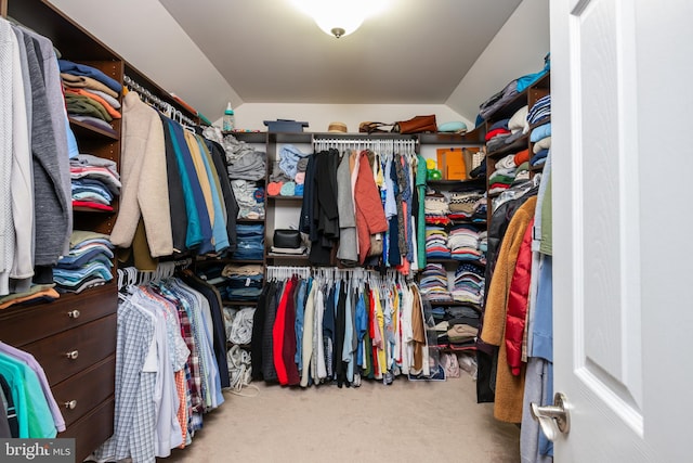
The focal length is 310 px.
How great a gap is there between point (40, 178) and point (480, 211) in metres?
2.57

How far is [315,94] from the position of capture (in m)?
2.78

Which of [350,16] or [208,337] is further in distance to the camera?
[208,337]

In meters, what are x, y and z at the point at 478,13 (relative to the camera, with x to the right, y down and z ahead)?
(0.74, -1.23, 1.75)

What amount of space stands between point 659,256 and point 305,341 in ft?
7.43

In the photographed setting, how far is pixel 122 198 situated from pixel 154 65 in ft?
3.60

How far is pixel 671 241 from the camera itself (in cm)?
36

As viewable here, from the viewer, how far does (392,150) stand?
277 cm

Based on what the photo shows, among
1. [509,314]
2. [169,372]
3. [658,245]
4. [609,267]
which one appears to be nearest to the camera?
[658,245]

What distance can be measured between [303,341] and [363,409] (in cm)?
64

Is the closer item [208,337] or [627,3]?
[627,3]

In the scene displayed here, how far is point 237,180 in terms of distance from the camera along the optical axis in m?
2.65

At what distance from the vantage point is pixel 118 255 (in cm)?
152

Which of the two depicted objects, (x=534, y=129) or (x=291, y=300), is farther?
(x=291, y=300)

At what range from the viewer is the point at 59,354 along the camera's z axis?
1.20m

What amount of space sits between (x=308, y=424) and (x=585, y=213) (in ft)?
6.55

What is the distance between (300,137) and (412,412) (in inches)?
92.0

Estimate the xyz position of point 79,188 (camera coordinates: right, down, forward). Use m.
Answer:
(-1.09, -0.18, 1.27)

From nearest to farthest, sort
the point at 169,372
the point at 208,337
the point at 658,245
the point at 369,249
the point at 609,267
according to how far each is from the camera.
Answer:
1. the point at 658,245
2. the point at 609,267
3. the point at 169,372
4. the point at 208,337
5. the point at 369,249

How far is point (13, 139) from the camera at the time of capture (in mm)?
901

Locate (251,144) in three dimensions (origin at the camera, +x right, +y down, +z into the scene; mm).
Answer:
(-895, -818, 2930)

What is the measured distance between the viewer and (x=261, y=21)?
1.84 meters

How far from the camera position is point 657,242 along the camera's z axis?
382 millimetres
